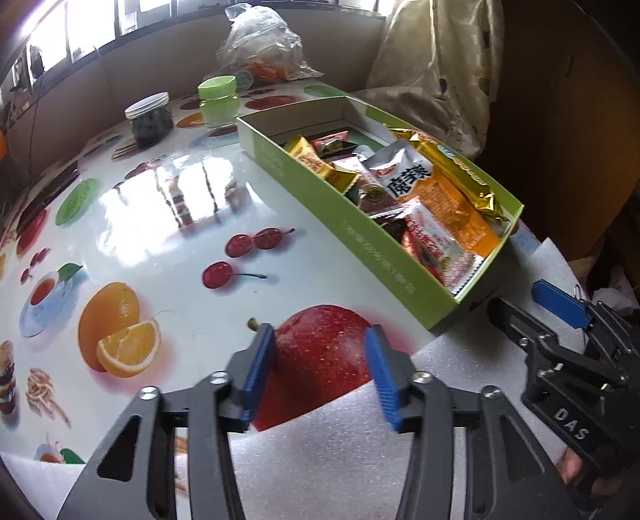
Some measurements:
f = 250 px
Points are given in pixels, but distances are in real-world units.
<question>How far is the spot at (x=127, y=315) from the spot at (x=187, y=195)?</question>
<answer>11.4cm</answer>
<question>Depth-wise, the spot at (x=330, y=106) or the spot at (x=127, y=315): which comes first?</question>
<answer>the spot at (x=127, y=315)</answer>
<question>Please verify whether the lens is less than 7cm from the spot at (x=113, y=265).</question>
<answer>no</answer>
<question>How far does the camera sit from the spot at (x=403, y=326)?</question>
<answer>13.3cm</answer>
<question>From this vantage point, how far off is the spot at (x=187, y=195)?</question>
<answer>18.6cm</answer>
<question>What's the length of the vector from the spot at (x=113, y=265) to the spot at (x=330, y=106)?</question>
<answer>28.2cm</answer>
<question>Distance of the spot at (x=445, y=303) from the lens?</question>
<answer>10.9cm</answer>
